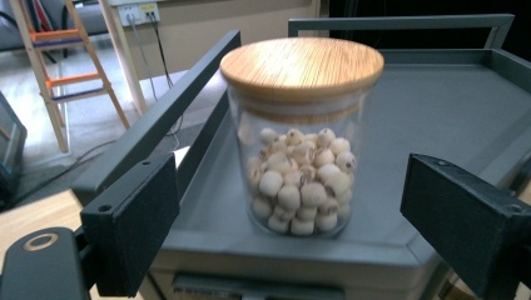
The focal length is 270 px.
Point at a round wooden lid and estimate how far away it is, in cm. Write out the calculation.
Location: (292, 69)
Opposite edges: (221, 70), (381, 70)
Size in the image = 381 - 221 = 160 px
True size ~ 5.9 cm
Depth = focal length * true size / size in the image = 270 * 5.9 / 160 = 10.0 cm
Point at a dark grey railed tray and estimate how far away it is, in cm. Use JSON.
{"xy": [448, 108], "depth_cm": 23.5}
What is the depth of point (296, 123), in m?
0.10
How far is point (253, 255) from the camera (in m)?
0.11
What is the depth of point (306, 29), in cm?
32.4
